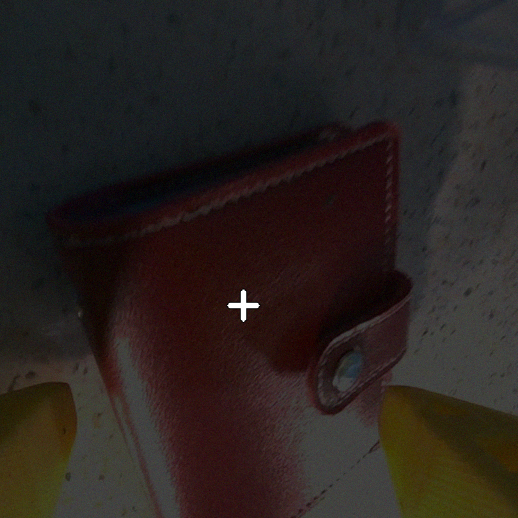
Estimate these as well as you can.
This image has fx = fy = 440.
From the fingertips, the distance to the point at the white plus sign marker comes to 2.5 centimeters.
